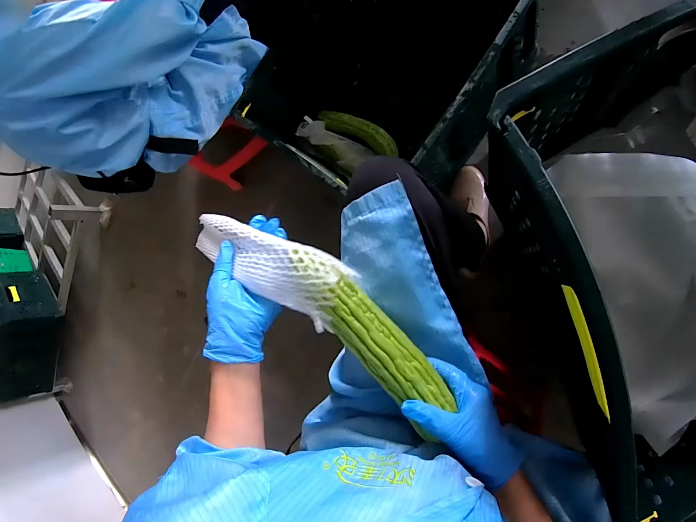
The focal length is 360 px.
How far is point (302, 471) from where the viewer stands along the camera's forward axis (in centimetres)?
23.3

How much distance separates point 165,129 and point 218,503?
624mm

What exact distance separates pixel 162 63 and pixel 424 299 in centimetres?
55.4

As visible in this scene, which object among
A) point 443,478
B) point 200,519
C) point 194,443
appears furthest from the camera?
point 194,443

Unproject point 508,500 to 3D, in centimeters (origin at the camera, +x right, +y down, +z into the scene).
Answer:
(18.6, 24.1, 28.9)

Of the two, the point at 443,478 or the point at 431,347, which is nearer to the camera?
the point at 443,478

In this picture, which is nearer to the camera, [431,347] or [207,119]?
[431,347]

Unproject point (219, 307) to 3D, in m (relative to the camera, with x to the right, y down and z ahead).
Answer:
(-0.148, 0.053, 0.391)

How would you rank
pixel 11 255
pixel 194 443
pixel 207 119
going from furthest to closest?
1. pixel 11 255
2. pixel 207 119
3. pixel 194 443

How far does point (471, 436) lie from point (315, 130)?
75.8cm

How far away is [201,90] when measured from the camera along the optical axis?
1.927ft

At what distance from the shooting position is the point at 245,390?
37.5 cm

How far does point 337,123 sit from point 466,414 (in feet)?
2.38

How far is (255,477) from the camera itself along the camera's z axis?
0.20 m

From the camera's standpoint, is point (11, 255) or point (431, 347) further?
point (11, 255)

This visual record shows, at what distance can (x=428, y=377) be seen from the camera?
0.33 metres

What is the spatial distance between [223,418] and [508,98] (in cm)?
41.1

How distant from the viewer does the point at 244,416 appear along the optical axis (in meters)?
0.36

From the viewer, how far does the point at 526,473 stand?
0.31 meters

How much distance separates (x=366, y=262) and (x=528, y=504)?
0.33 m

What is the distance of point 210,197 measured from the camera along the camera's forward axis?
3.581ft

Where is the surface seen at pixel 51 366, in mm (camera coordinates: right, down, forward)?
(-1585, 556, 1376)

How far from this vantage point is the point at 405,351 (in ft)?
1.12
